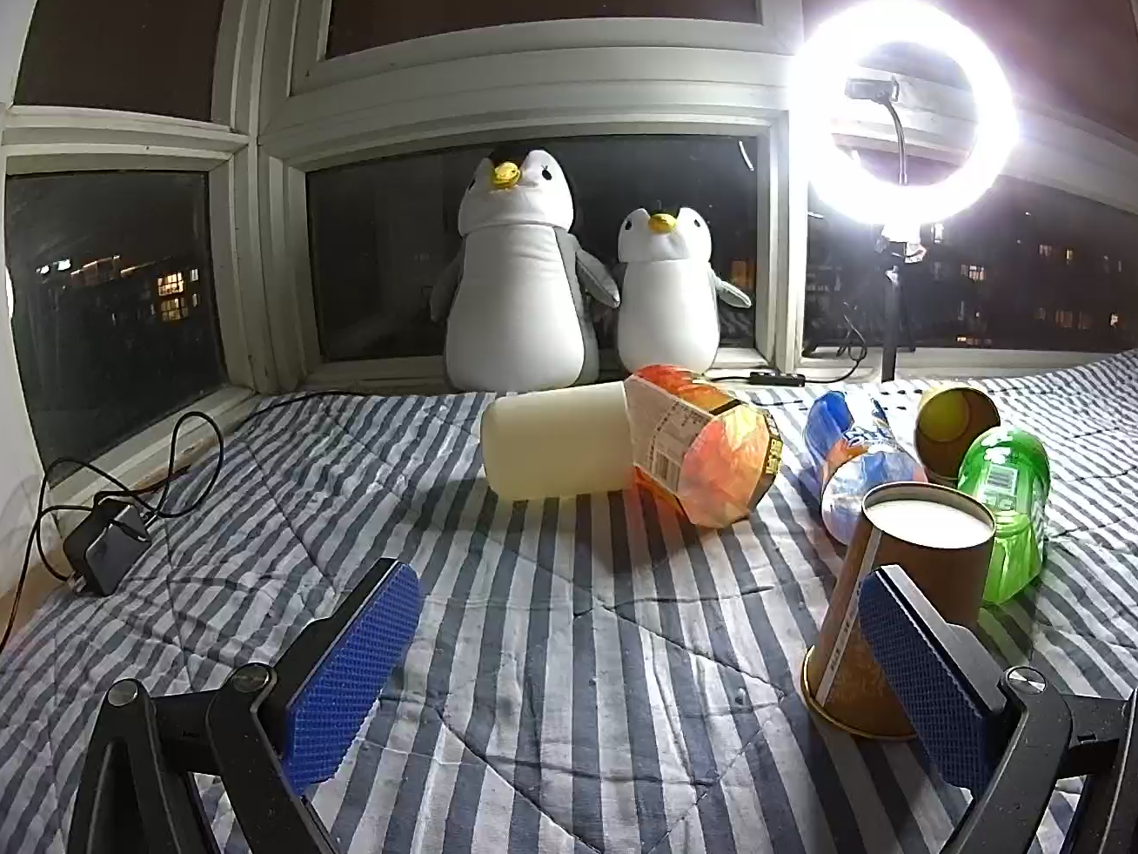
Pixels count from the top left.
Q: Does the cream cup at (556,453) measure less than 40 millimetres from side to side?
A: no
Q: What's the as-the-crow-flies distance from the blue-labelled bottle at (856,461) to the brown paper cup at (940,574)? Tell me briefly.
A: I get 137 millimetres.
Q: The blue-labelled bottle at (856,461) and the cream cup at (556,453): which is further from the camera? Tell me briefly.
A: The cream cup, it's more distant.
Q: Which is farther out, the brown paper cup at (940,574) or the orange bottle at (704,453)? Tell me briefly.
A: Looks like the orange bottle.
